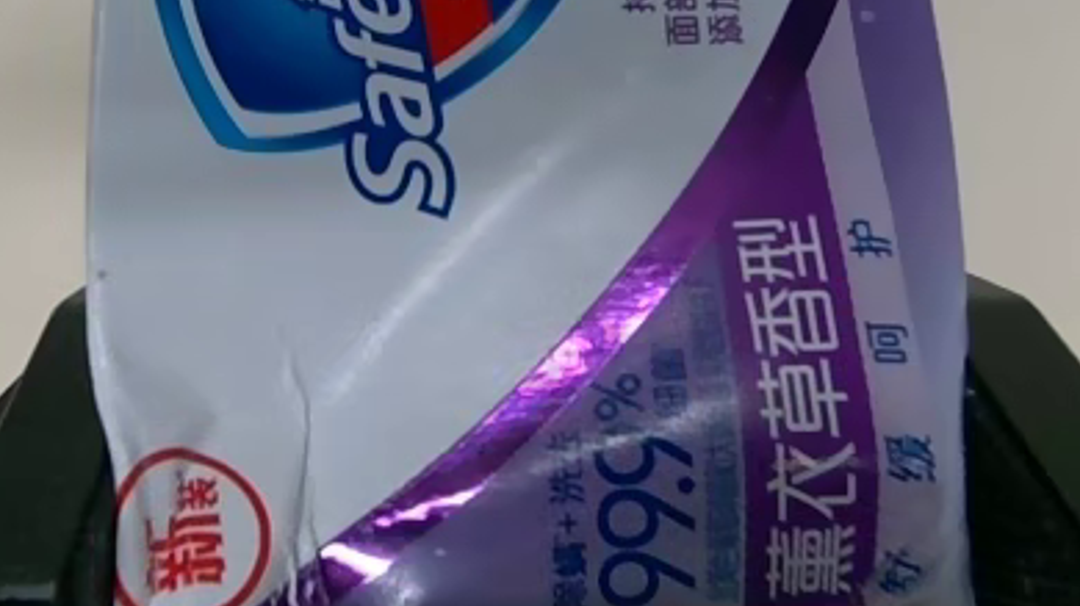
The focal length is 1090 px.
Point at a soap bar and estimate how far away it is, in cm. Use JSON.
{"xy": [530, 258], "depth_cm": 6.6}
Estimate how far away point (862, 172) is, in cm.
6.8
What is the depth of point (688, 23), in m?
0.072
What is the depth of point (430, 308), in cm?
6.5
